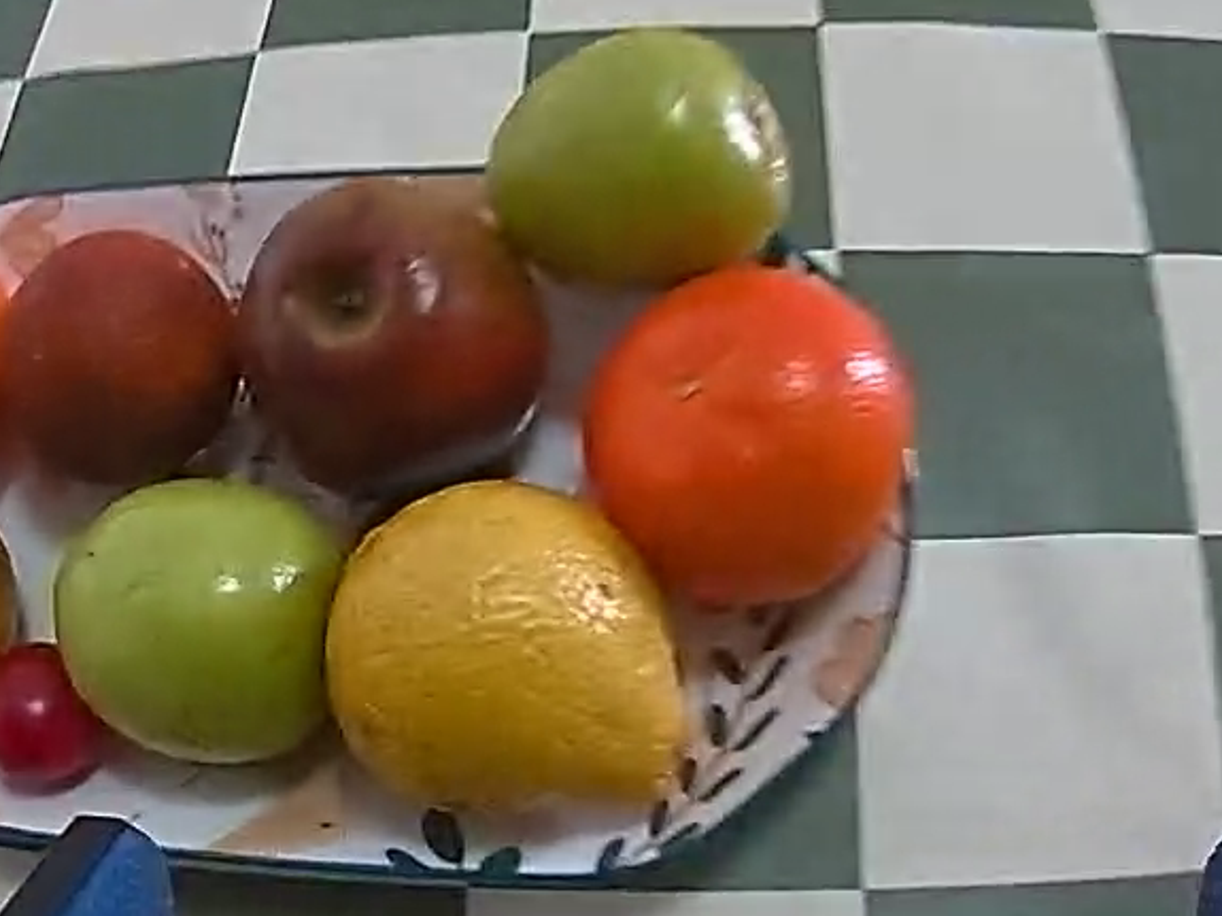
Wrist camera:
Prompt: In the photo, is the red apple near [387, 311] further right or further left than the fruit plate near [789, 674]?
Response: left

Prompt: With respect to the picture, does the lemon near [494, 647] head down or up to reach the red apple near [387, 311]?
Response: up

Prompt: Is the lemon near [494, 647] under 3.3 centimetres wide? Return a boolean.
Response: false

